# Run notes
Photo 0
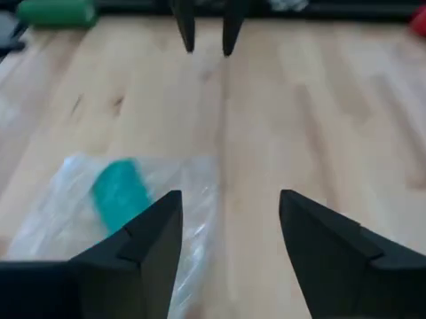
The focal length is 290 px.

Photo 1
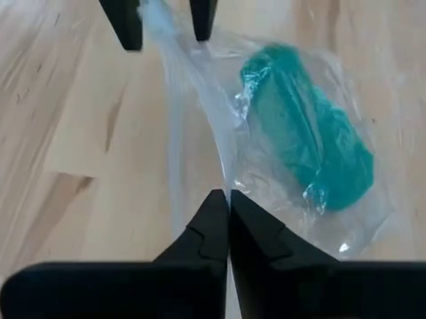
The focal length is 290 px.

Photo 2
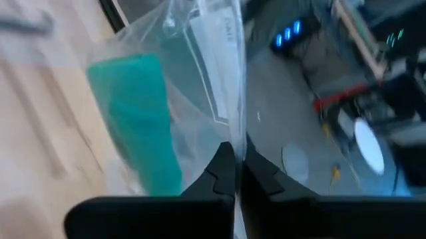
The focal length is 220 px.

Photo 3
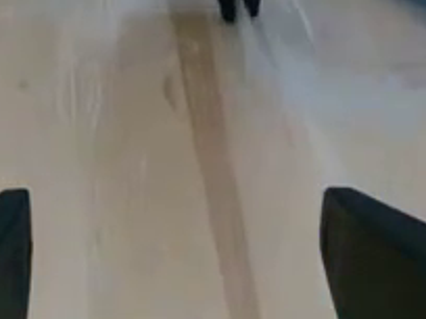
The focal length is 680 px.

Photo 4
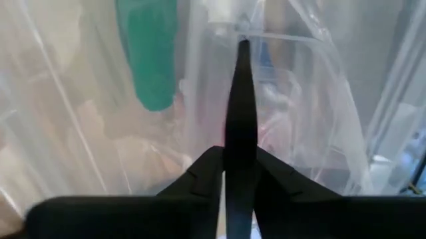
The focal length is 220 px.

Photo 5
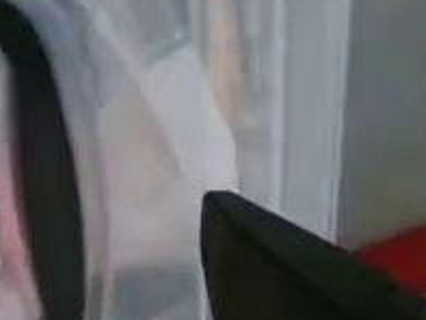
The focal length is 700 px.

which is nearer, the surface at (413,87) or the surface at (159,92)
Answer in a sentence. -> Of the surface at (413,87) and the surface at (159,92), the one in front from the camera's view is the surface at (159,92).
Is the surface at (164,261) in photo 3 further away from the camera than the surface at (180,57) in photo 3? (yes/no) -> no
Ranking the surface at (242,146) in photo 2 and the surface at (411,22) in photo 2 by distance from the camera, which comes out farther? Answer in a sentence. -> Between the surface at (242,146) in photo 2 and the surface at (411,22) in photo 2, the one lying at greater depth is the surface at (411,22) in photo 2.
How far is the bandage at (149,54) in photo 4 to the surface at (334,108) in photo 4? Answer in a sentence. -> distance from the bandage at (149,54) in photo 4 to the surface at (334,108) in photo 4 is roughly 0.227 m
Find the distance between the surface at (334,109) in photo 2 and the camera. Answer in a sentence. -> The photo places the surface at (334,109) in photo 2 at a depth of 3.082 m.
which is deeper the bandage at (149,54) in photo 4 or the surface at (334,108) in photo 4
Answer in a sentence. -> Between the bandage at (149,54) in photo 4 and the surface at (334,108) in photo 4, the greater distance from the camera belongs to the surface at (334,108) in photo 4.
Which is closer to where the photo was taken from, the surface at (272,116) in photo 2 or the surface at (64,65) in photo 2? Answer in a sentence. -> Comparing the surface at (272,116) in photo 2 and the surface at (64,65) in photo 2, the smaller distance from the camera belongs to the surface at (64,65) in photo 2.
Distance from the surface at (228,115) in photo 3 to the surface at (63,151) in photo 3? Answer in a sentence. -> The distance separating the surface at (63,151) in photo 3 and the surface at (228,115) in photo 3 is roughly 0.067 m.
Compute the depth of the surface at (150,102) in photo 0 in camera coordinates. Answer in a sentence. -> The z-distance from the camera to the surface at (150,102) in photo 0 is 0.355 m.
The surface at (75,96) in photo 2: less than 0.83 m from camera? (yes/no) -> yes
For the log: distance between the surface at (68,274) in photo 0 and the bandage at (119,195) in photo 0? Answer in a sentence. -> Going straight from the surface at (68,274) in photo 0 to the bandage at (119,195) in photo 0 covers 0.207 m.
